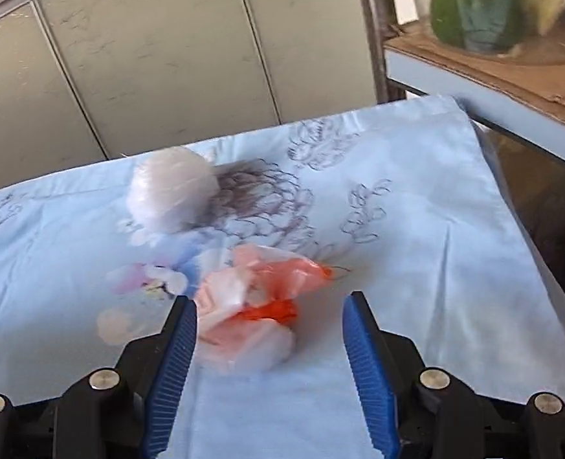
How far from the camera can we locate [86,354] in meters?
0.220

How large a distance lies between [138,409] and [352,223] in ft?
0.651

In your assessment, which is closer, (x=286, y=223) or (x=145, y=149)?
(x=286, y=223)

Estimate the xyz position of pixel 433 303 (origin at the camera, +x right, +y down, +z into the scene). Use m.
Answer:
(0.077, 0.039, 0.192)

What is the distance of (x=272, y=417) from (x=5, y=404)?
0.422ft

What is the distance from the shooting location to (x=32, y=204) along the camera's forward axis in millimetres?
353

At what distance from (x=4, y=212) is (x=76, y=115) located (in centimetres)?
43.2

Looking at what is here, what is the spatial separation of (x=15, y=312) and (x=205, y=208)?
178 millimetres

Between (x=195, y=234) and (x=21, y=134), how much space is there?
0.641m

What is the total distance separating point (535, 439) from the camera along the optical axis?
5.9cm

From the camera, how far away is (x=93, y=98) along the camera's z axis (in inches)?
27.89

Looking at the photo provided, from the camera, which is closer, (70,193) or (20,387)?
(20,387)

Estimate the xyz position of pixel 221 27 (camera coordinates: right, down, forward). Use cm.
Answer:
(-12.5, -41.8, 74.6)

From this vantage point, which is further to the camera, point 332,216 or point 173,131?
point 173,131

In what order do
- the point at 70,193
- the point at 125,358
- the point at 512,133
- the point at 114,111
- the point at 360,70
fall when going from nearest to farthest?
the point at 125,358, the point at 512,133, the point at 70,193, the point at 114,111, the point at 360,70

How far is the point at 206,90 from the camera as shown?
2.659ft

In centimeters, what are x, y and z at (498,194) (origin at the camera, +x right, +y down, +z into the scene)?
(13.2, -1.9, 21.8)

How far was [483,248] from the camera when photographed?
0.197 meters

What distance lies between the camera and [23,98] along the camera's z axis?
0.636 meters

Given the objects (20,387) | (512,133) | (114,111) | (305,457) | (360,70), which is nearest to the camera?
(305,457)

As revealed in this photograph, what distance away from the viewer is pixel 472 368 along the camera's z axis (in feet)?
0.520

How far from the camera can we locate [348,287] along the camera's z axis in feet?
0.711

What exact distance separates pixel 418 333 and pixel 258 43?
0.775 meters
